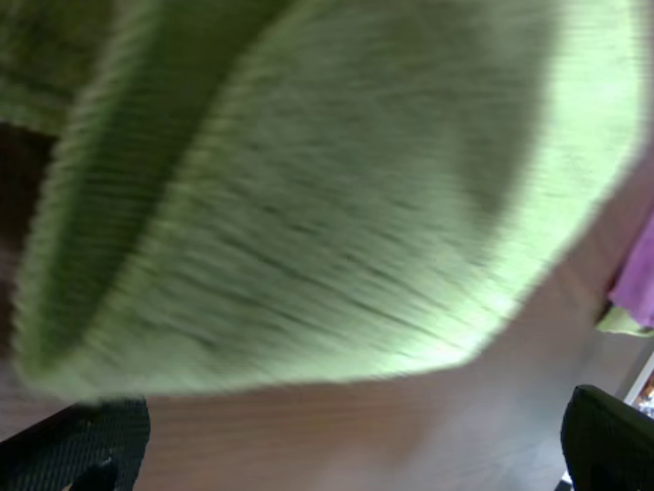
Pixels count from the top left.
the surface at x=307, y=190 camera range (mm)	76
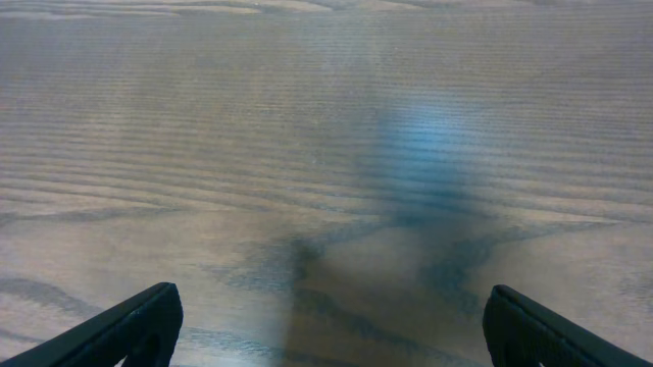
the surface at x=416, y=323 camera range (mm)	169
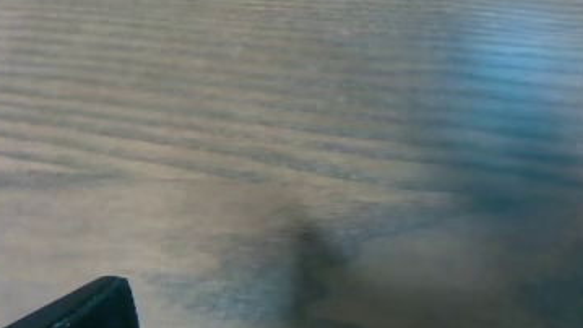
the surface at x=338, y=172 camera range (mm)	190
